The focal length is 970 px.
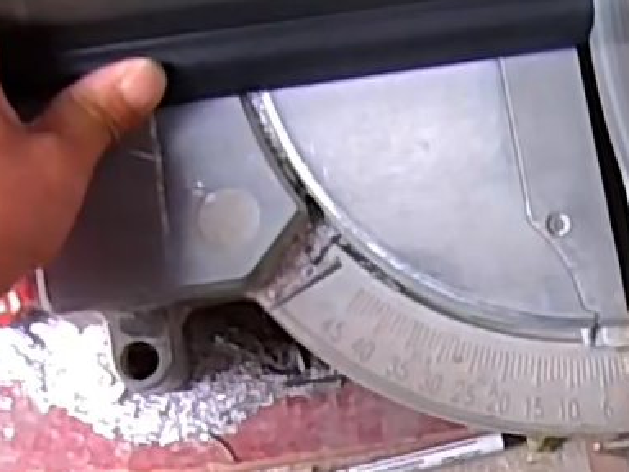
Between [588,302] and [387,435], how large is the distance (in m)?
0.12

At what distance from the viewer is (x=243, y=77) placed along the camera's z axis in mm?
403

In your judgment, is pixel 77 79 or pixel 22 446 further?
pixel 22 446

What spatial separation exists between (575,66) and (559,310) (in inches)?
4.09

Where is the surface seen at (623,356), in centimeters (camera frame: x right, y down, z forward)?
(13.2, 5.2, 41.0)

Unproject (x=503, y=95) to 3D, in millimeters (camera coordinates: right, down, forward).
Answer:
(80, -59, 406)

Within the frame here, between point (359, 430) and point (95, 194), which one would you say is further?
point (359, 430)

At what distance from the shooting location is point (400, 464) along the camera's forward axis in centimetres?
47.6

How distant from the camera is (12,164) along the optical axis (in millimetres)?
331

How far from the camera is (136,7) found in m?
0.38

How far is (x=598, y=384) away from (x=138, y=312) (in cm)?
19.6

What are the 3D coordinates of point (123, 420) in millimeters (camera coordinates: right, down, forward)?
(-88, 85, 456)

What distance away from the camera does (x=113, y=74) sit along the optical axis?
1.243ft

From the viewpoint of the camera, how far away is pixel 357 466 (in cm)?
48.2

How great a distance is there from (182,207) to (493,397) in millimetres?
152

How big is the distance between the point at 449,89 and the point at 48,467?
0.25m

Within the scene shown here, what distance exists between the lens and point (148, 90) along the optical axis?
1.251 feet

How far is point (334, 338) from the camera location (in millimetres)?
413

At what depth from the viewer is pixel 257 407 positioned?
0.46 meters

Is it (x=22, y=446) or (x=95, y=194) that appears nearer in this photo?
(x=95, y=194)

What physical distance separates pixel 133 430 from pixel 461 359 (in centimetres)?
15.7
